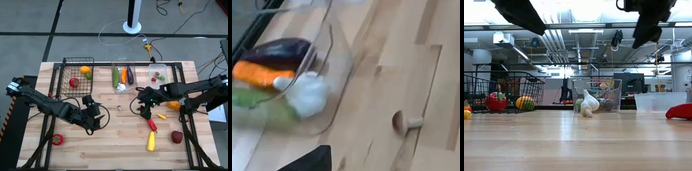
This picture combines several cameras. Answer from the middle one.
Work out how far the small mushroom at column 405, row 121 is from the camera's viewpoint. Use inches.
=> ~11.5 in
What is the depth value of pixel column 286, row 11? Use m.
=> ~0.572 m
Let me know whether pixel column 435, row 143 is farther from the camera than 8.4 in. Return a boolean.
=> true
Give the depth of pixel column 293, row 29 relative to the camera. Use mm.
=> ~524 mm
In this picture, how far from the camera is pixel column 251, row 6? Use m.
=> ~2.511 m
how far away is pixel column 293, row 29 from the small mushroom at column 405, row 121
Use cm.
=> ~31.9 cm
